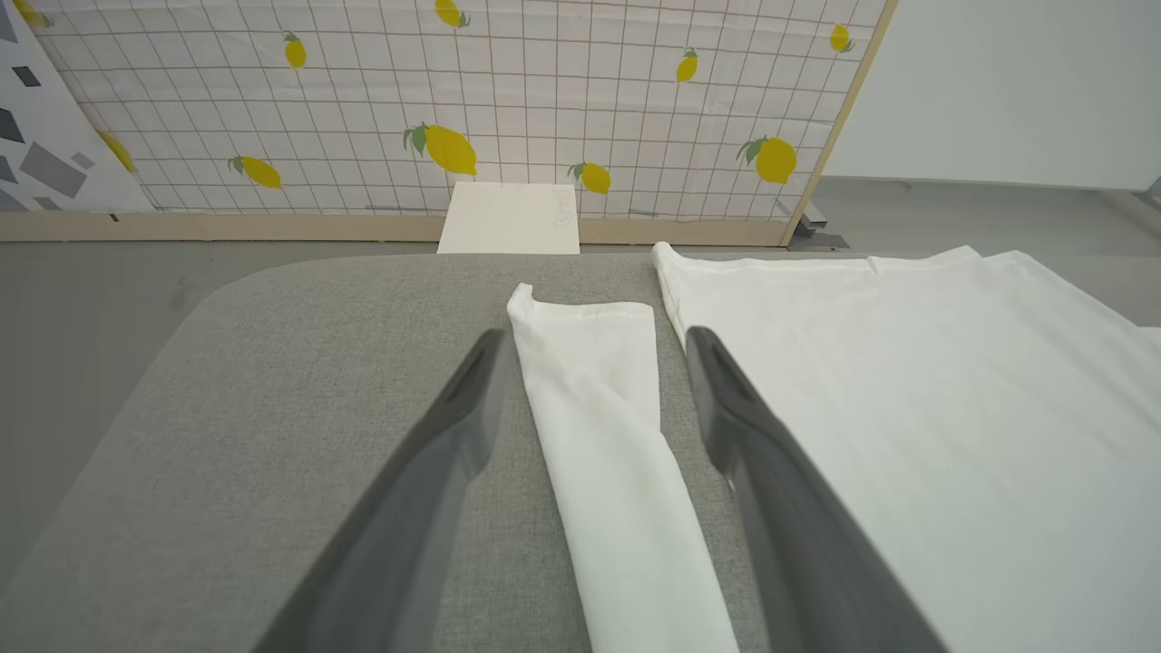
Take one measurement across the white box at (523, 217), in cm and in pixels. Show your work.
Actual size ≈ 22.1 cm
Edge pixels: (446, 217), (577, 218)
Apparent size = √((577 - 446)² + (218 - 217)²) = 131 px
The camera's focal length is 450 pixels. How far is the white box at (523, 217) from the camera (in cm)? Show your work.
Depth = focal length × actual size / apparent size = 450 × 22.1 / 131 = 75.9 cm
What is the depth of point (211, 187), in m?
0.80
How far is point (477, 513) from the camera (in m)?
0.22
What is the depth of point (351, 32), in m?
0.64
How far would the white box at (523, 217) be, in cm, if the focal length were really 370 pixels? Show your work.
Depth = focal length × actual size / apparent size = 370 × 22.1 / 131 = 62.4 cm
